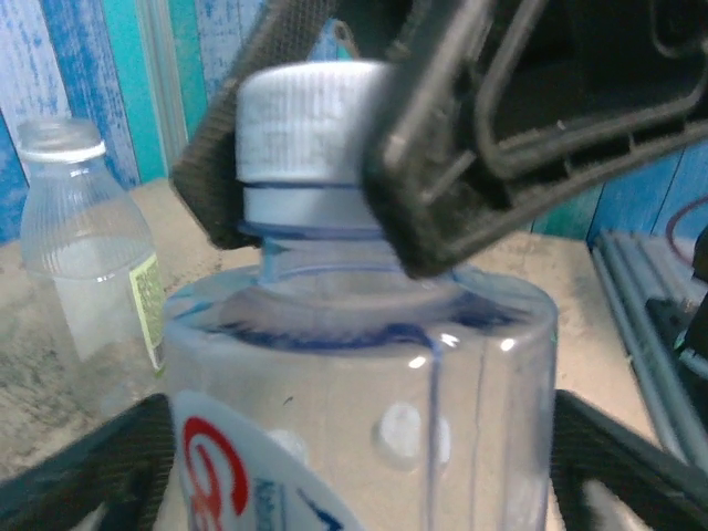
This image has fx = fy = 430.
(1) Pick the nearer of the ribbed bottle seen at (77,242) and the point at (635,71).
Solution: The point at (635,71) is closer.
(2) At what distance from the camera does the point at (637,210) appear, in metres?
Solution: Around 0.619 m.
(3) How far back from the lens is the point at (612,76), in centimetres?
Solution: I'd say 7.5 cm.
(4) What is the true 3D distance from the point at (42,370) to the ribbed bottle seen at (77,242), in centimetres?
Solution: 17.5 cm or so.
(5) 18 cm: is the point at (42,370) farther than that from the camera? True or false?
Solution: true
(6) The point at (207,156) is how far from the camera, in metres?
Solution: Its depth is about 0.064 m.
